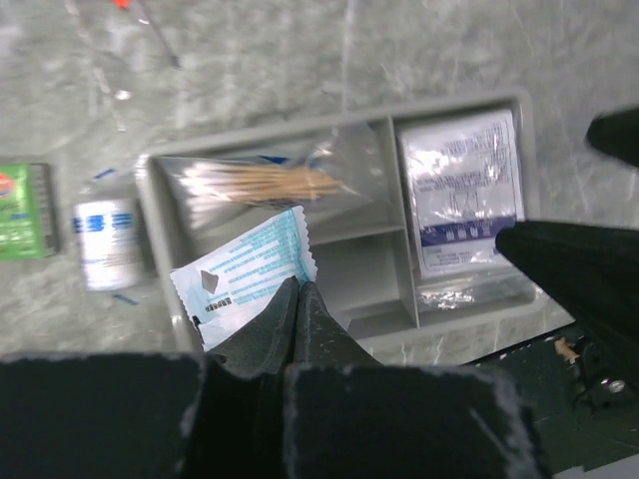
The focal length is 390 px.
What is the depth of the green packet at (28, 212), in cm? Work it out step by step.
Physical size ≈ 5.7 cm
Opposite edges: (28, 164), (28, 257)
Size in pixels = 257 - 164 = 93 px
Distance from the camera = focal length · physical size / size in pixels = 390 · 5.7 / 93 = 23.9 cm
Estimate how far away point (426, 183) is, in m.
0.243
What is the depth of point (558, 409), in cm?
30.2
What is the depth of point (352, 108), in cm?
25.7
